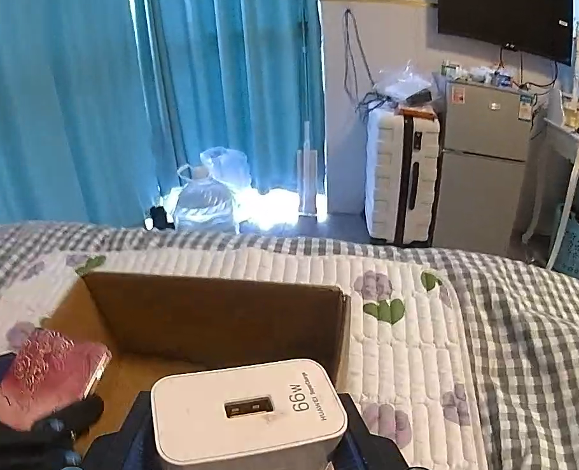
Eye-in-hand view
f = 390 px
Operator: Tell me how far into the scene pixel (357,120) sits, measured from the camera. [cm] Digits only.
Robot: 194.9
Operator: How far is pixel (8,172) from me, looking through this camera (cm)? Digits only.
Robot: 110.1
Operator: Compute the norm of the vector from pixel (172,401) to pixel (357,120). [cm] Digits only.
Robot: 200.3
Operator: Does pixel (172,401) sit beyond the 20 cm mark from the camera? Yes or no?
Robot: No
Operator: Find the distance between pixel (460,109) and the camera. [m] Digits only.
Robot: 1.458
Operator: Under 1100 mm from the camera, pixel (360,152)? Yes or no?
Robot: No
